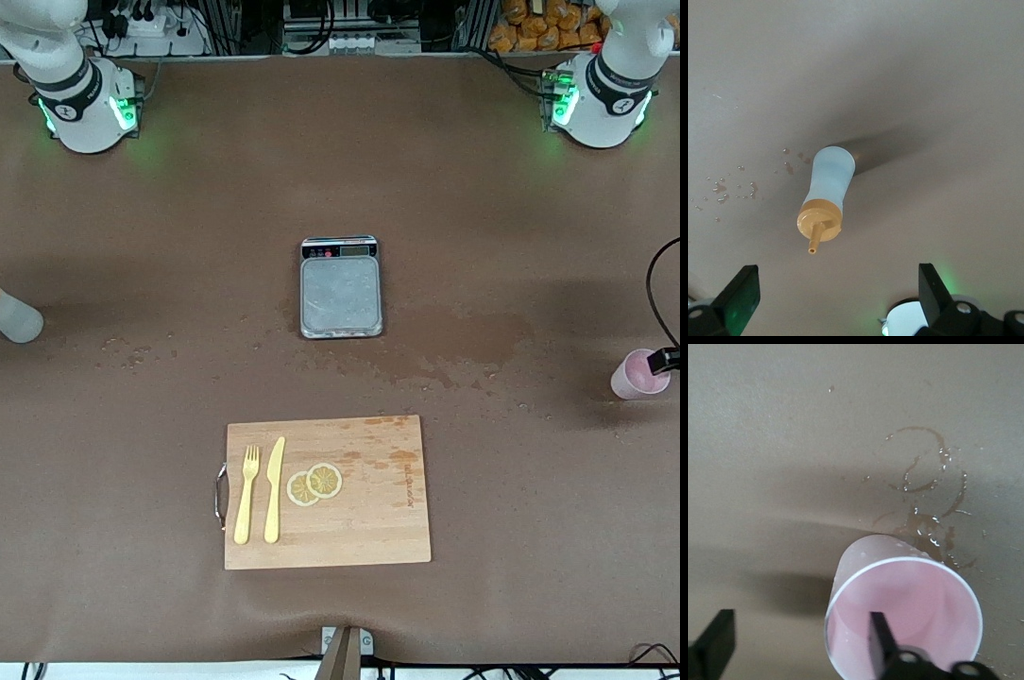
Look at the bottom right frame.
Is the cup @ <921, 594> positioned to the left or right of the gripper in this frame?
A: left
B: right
B: right
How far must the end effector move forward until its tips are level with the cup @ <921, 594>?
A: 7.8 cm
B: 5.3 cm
B: 5.3 cm
